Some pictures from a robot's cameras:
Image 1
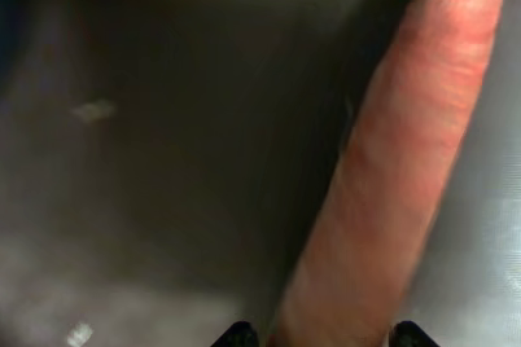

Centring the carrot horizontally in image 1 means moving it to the left.
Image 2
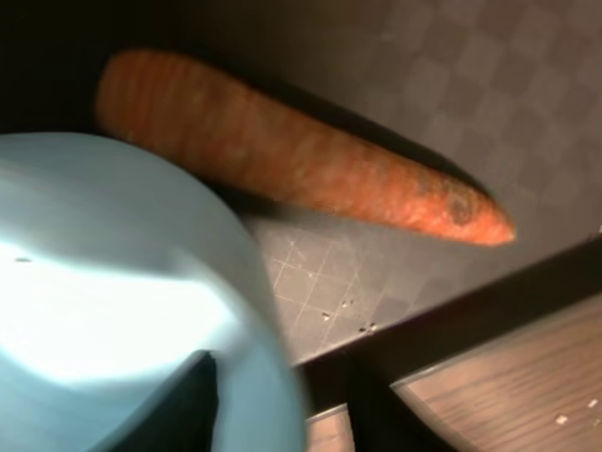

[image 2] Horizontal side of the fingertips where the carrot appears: left
